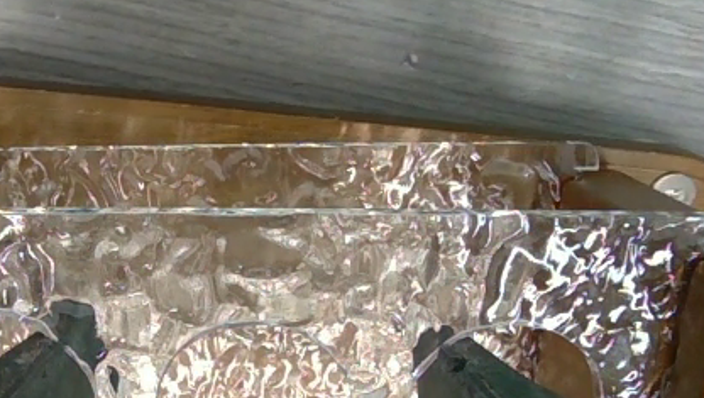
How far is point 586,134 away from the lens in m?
0.22

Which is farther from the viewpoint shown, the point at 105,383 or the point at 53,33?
the point at 53,33

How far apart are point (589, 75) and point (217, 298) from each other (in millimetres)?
138

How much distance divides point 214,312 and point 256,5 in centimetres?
10.3

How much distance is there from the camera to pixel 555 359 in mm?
135

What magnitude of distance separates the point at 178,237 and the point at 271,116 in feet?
0.23

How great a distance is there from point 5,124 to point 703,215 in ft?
0.49

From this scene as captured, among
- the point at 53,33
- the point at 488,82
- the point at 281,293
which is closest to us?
the point at 281,293

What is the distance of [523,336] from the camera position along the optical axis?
13.3 cm

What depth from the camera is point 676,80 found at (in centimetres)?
21.9

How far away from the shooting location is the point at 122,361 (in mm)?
121

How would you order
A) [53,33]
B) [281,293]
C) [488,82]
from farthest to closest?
[488,82] → [53,33] → [281,293]

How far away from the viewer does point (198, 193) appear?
0.17m

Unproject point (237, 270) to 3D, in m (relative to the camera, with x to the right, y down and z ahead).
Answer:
(-0.019, 0.012, 0.120)

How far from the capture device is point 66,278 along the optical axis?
0.12 metres

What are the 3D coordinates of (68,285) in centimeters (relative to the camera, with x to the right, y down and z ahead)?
(-4.7, 1.4, 11.7)

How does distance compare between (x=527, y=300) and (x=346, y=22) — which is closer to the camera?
(x=527, y=300)

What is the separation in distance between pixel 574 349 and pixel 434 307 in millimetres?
27

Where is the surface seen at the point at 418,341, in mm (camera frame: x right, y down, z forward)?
(11, 25, 128)

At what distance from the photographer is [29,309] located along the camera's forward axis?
0.384 feet

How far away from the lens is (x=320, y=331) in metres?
0.12

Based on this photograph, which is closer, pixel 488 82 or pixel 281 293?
pixel 281 293

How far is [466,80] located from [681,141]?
0.07m
